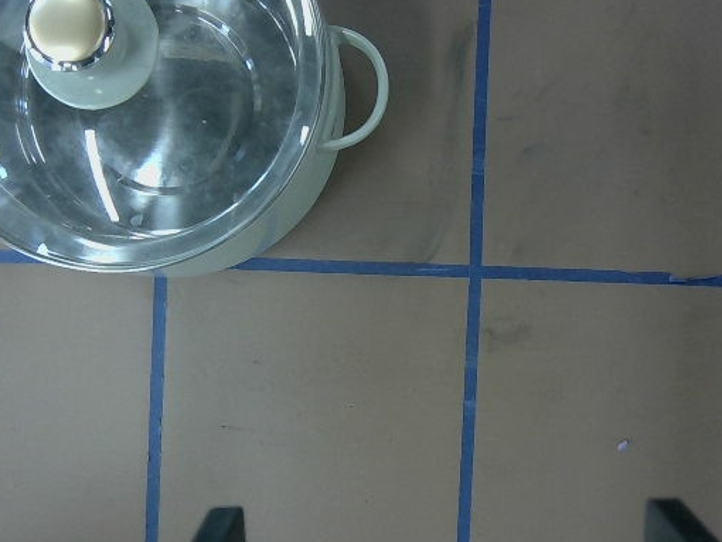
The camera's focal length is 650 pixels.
Query: Which horizontal and vertical shift centers the end effector on the lid near (130, 82)?
Result: 147 millimetres to the left and 140 millimetres up.
Query: What is the distance between the camera and the lid near (130, 82)?
Result: 336 millimetres.
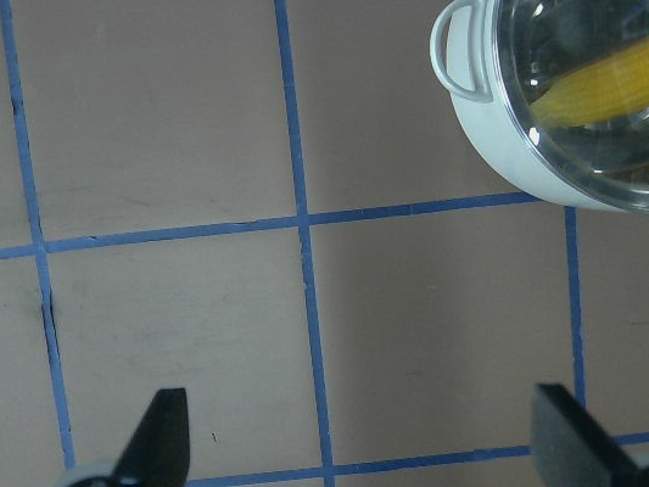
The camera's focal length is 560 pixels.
Query: Which horizontal and vertical shift centers the end effector on the corn?
Result: 220 millimetres to the right and 116 millimetres up.
Query: What is the distance between the camera and the corn?
Result: 408 millimetres.
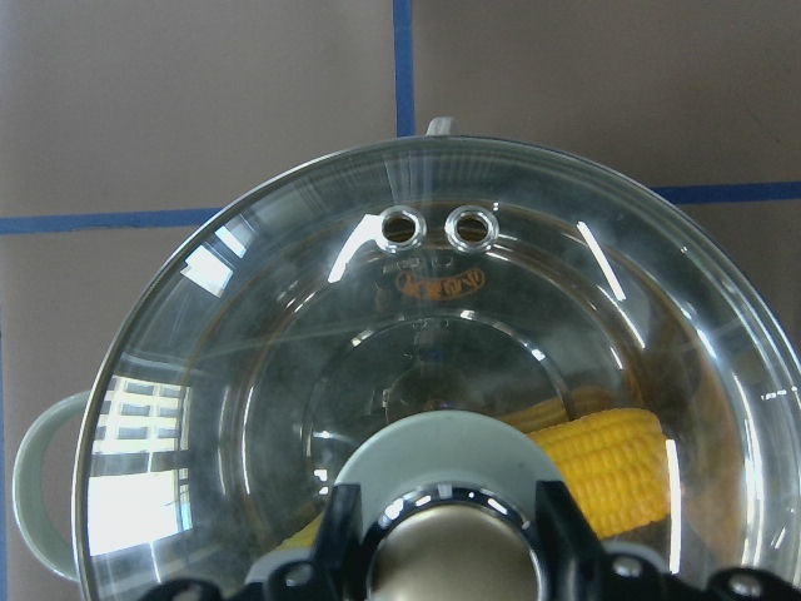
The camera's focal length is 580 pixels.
Query: Which horizontal and vertical shift centers the end effector on the lid?
Result: 17 millimetres to the left and 58 millimetres up.
Query: What is the distance between the camera and the lid?
Result: 260 millimetres.
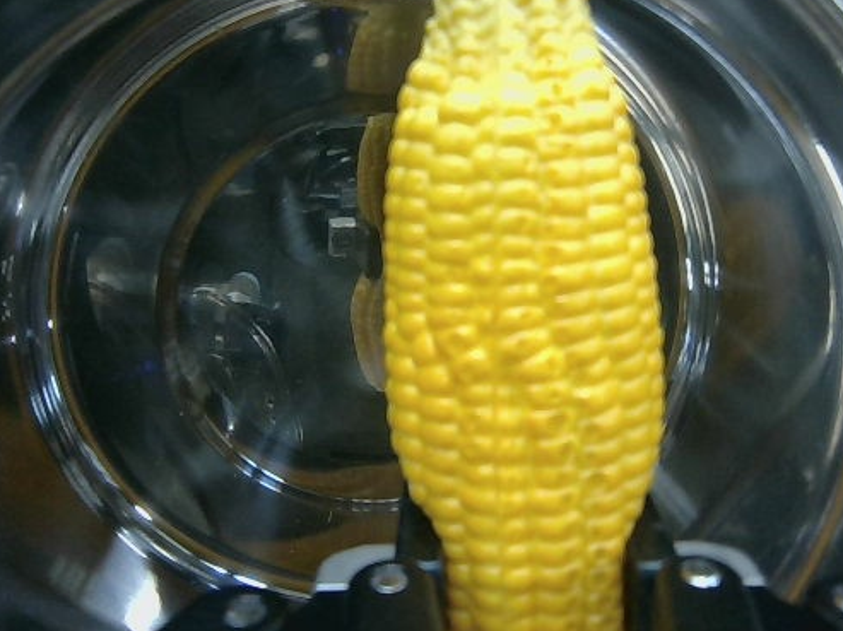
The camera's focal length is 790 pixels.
Query: What is the distance between the camera and the corn near (524, 334)?
Result: 114 millimetres.
